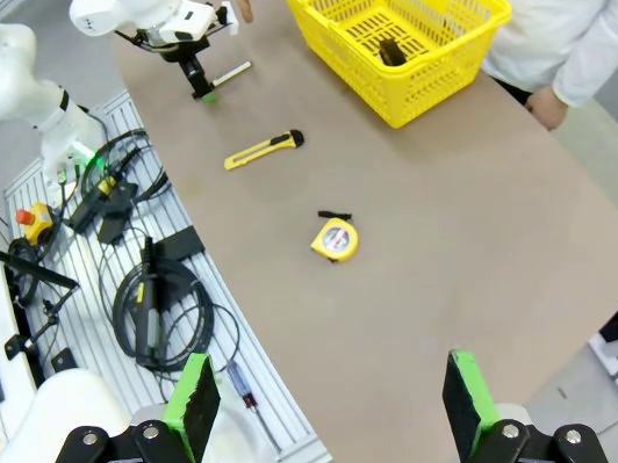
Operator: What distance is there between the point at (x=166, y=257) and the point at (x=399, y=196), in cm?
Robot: 48.3 centimetres
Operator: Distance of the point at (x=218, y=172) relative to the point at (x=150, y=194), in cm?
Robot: 24.9 centimetres
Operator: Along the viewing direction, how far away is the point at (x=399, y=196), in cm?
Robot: 64.6 centimetres
